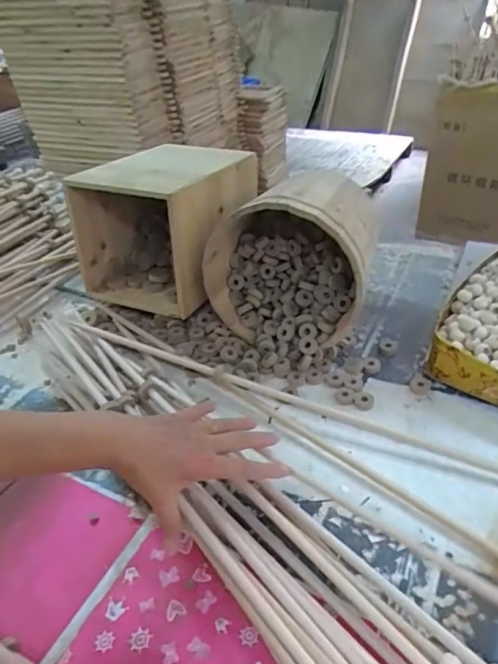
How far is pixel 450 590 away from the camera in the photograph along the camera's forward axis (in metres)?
0.43

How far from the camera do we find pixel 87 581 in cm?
46.2

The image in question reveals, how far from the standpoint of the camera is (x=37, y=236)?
0.98m

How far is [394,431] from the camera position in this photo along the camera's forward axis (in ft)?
1.89

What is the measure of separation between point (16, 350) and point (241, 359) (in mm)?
373

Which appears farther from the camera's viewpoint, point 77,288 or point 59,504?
point 77,288

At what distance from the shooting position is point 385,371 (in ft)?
2.17

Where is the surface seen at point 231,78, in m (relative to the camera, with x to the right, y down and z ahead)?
(-0.060, -0.877, 1.634)

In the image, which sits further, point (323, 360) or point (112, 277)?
point (112, 277)

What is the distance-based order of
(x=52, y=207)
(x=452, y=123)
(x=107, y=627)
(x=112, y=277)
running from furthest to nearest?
(x=452, y=123) → (x=52, y=207) → (x=112, y=277) → (x=107, y=627)

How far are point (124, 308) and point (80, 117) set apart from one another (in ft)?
2.68

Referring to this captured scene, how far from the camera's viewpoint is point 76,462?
40.1 cm

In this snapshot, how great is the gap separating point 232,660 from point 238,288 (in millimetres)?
480

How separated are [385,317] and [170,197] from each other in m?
0.38

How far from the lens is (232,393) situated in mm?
631

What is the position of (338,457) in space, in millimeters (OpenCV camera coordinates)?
(106, 148, 556)

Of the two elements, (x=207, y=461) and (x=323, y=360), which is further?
(x=323, y=360)

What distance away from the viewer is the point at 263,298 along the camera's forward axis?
2.405 feet

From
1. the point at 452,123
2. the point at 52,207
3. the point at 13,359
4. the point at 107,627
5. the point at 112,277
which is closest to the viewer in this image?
the point at 107,627

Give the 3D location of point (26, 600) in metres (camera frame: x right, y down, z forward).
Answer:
(-0.215, 0.259, 0.455)

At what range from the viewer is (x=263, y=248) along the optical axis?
71.8 centimetres

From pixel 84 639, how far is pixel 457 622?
1.076ft

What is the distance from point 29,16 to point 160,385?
1010mm
